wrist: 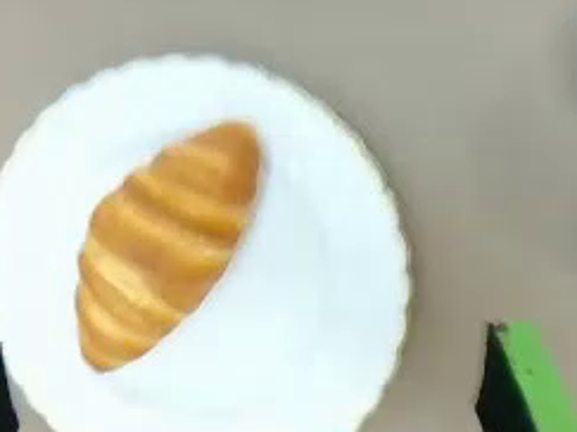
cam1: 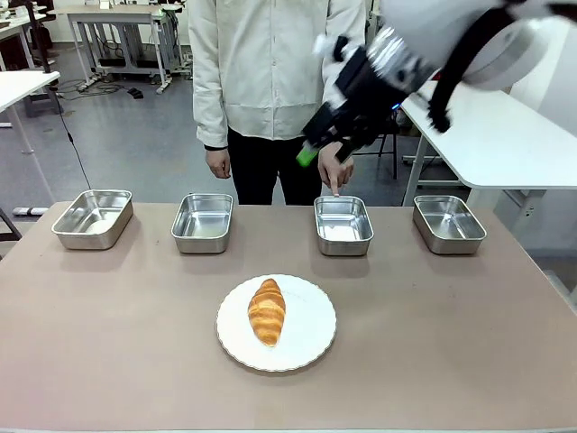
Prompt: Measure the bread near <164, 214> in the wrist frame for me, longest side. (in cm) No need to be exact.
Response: 13 centimeters

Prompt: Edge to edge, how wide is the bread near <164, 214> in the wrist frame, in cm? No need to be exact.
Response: 7 centimeters

